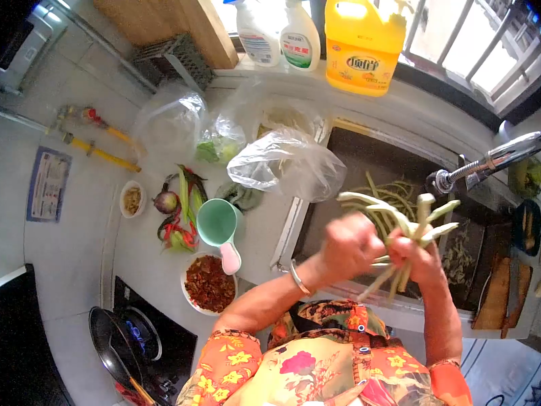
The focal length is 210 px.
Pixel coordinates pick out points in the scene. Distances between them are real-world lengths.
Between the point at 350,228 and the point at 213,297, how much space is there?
1.352 feet

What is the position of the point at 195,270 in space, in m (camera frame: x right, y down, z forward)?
(-0.202, 0.178, 0.515)

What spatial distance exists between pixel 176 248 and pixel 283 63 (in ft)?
1.927

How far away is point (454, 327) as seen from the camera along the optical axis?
0.188 meters

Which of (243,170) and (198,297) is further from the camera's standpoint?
(198,297)

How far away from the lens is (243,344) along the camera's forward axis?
0.243 metres

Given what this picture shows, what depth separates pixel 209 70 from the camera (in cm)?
50.3

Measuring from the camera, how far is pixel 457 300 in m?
0.445

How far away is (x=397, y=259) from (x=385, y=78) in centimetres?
34.7

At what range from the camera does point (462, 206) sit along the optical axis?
1.655 feet

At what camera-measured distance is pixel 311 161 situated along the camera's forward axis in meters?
0.373

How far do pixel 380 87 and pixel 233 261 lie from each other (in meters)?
0.470

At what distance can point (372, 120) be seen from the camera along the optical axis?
478 mm

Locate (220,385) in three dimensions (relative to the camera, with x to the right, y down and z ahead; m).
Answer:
(-0.058, 0.197, 0.158)

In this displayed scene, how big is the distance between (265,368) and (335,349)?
3.80 inches

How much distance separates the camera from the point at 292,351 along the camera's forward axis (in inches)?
8.32

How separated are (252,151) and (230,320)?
269mm

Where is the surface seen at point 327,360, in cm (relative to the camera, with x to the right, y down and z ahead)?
(6.7, 19.2, 19.6)

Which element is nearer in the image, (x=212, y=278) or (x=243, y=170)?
(x=243, y=170)

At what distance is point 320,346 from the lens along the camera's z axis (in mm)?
217
